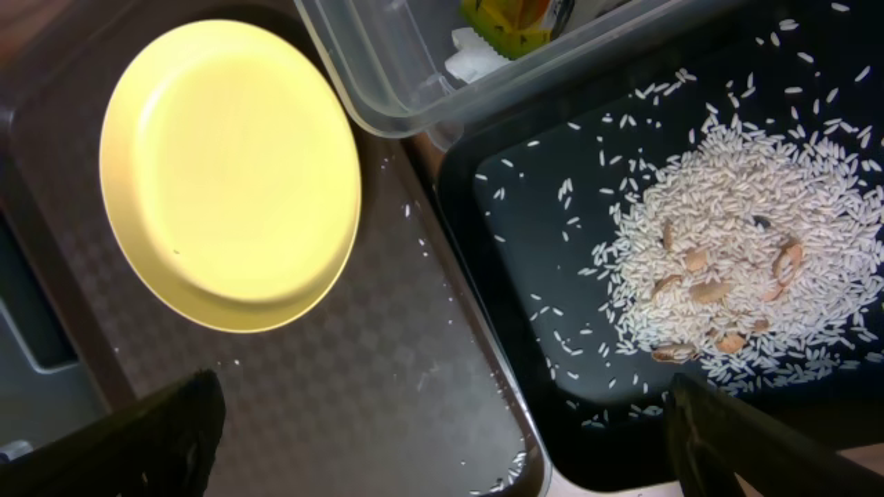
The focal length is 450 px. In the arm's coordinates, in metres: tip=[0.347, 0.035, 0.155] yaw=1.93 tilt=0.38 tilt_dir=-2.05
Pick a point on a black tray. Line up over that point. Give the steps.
Black tray: pixel (609, 460)
Going straight down, the gripper lands at: (514, 267)
Gap right in the picture: about 0.056 m
Gap up in the picture: about -0.105 m
Picture right, in the arm's axes = (cos(yaw), sin(yaw)) = (cos(1.93), sin(1.93)) = (-0.352, 0.936)
Picture up, in the arm's axes = (-sin(yaw), cos(yaw)) = (-0.936, -0.352)
Move = gap right * picture right + gap up * picture up = 0.056 * (-0.352, 0.936) + (-0.105) * (-0.936, -0.352) = (0.079, 0.089) m
New position = tip + move = (0.347, 0.035) + (0.079, 0.089) = (0.426, 0.124) m
Length of the move = sqrt(0.079^2 + 0.089^2) = 0.119 m
Already lined up (within 0.02 m)? 0.119 >= 0.02, so no
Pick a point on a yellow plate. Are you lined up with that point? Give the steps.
Yellow plate: pixel (231, 191)
Going straight down, the gripper lands at: (514, 267)
Gap right in the picture: about -0.181 m
Gap up in the picture: about 0.040 m
Picture right, in the arm's axes = (cos(yaw), sin(yaw)) = (cos(1.93), sin(1.93)) = (-0.352, 0.936)
Picture up, in the arm's axes = (-sin(yaw), cos(yaw)) = (-0.936, -0.352)
Move = gap right * picture right + gap up * picture up = -0.181 * (-0.352, 0.936) + 0.040 * (-0.936, -0.352) = (0.026, -0.183) m
New position = tip + move = (0.347, 0.035) + (0.026, -0.183) = (0.373, -0.148) m
Length of the move = sqrt(0.026^2 + (-0.183)^2) = 0.185 m
Lined up (within 0.02 m)? 0.185 >= 0.02, so no
